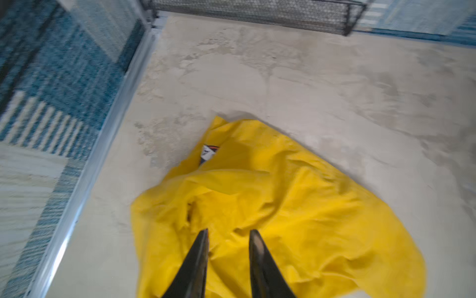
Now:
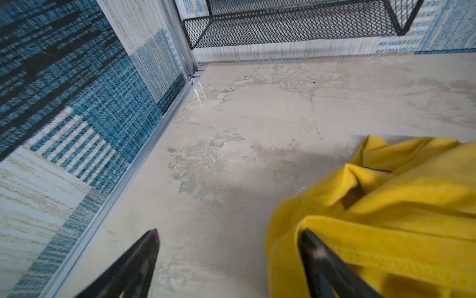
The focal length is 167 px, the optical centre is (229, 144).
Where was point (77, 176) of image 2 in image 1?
[52, 152]
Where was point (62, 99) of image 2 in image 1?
[9, 84]
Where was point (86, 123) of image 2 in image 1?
[44, 102]
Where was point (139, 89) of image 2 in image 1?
[91, 51]
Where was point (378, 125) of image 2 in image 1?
[312, 113]
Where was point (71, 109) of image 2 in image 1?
[22, 93]
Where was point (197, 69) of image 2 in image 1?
[157, 14]
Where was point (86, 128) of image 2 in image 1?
[45, 107]
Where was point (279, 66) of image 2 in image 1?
[245, 29]
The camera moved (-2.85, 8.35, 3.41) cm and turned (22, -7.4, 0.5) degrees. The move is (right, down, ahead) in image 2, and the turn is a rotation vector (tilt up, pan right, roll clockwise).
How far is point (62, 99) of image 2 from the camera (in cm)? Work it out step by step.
Same point in image 1: (9, 84)
Lens distortion: small
Corrected for the turn = (9, 84) rotated by (-22, 7.4, -0.5) degrees = (68, 155)
Disparity in y = 155 − 99 = 56 px
Pixels from centre = 155 − 144 = 11 px
Depth = (focal length × move down − pixels from centre × move ahead) ÷ disparity = (167 × 8.35 − 11 × 3.41) ÷ 56 = (1394.45 − 37.51) ÷ 56 = 1356.94 ÷ 56 = 24.2 cm
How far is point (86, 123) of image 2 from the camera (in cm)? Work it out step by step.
Same point in image 1: (44, 102)
Lens distortion: small
Corrected for the turn = (44, 102) rotated by (-22, 7.4, -0.5) degrees = (89, 170)
Disparity in y = 170 − 123 = 47 px
Pixels from centre = 170 − 144 = 26 px
Depth = (focal length × move down − pixels from centre × move ahead) ÷ disparity = (167 × 8.35 − 26 × 3.41) ÷ 47 = (1394.45 − 88.66) ÷ 47 = 1305.79 ÷ 47 = 27.8 cm
